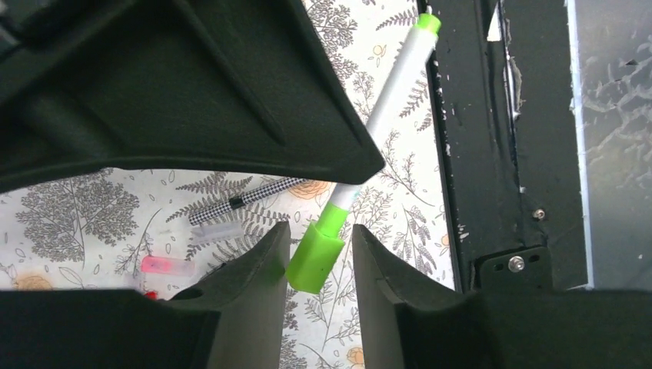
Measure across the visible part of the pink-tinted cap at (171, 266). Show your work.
Actual size ≈ 4.3 cm
Edges: (141, 263), (194, 269)
Size in pixels = √((194 - 141)² + (269 - 263)²) = 53 px
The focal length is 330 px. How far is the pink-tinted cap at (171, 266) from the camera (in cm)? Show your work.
Depth = focal length · actual size / size in pixels = 330 · 4.3 / 53 = 26.8 cm
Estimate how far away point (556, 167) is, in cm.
29.5
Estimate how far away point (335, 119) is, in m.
0.101
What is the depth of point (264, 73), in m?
0.089
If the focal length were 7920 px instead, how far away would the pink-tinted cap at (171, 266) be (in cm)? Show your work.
Depth = focal length · actual size / size in pixels = 7920 · 4.3 / 53 = 642.6 cm
